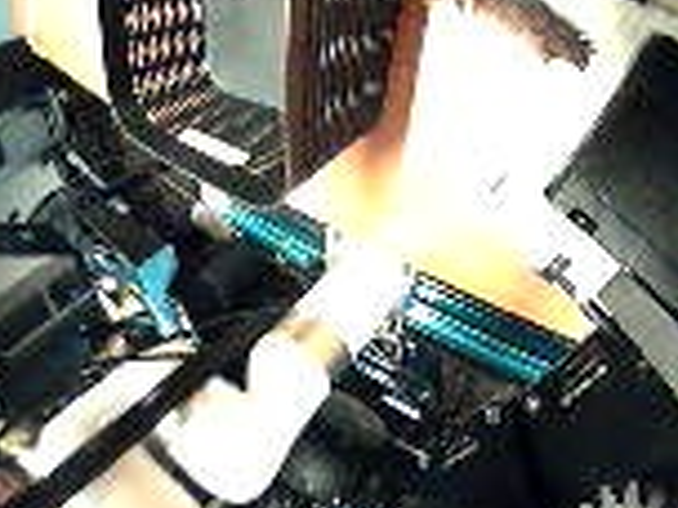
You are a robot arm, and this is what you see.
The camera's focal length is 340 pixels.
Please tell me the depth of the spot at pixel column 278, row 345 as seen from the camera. 36.1 centimetres
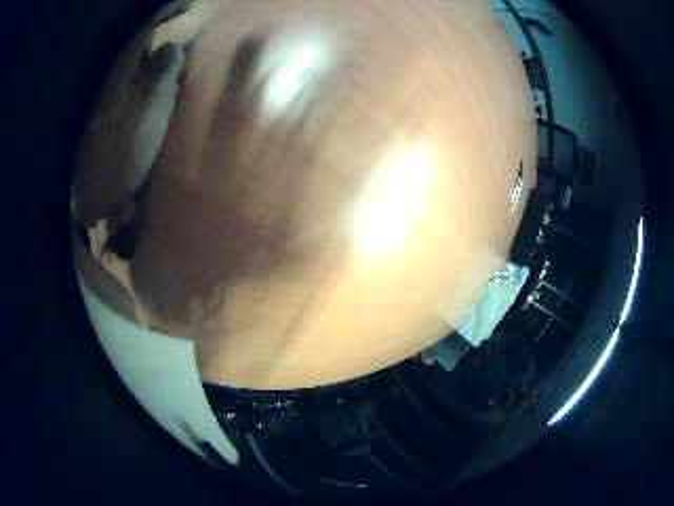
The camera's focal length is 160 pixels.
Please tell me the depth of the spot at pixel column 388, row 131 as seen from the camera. 10.8 centimetres
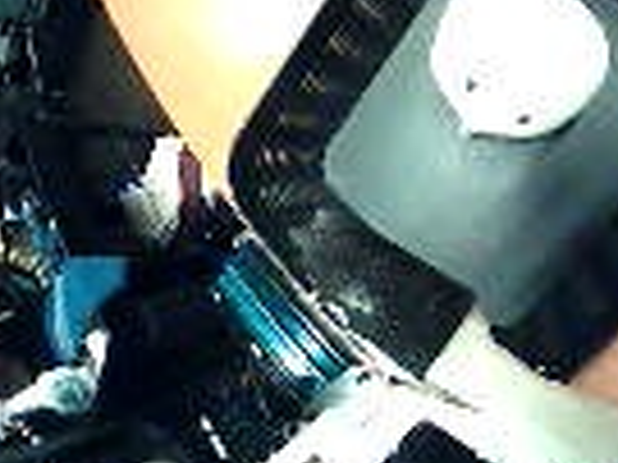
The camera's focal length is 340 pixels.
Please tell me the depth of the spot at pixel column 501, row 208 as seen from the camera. 29.4 centimetres
